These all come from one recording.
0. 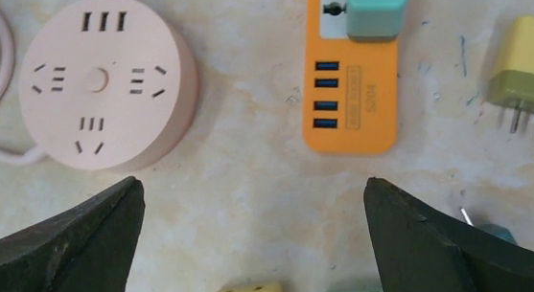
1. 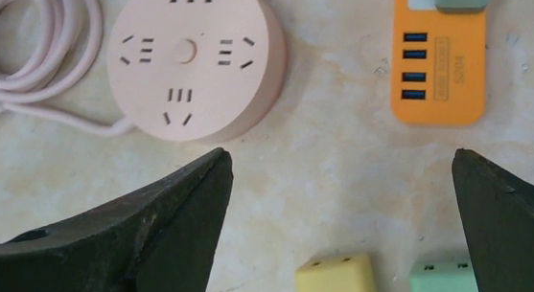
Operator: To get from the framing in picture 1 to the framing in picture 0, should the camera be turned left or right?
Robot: Right.
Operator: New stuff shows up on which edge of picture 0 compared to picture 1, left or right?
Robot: Right.
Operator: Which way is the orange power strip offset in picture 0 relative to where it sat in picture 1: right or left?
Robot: Left.
